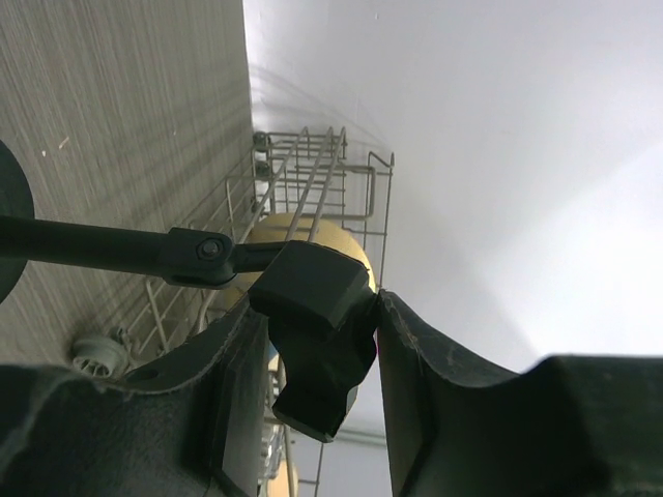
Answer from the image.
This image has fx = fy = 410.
the stem at (105, 247) depth estimate ... 16 centimetres
pixel (381, 283) z distance from camera ... 79 centimetres
camera range to pixel (45, 229) ... 16 centimetres
pixel (22, 175) range from camera ... 21 centimetres
pixel (163, 116) z distance from camera ... 37 centimetres
pixel (10, 291) range from camera ... 22 centimetres
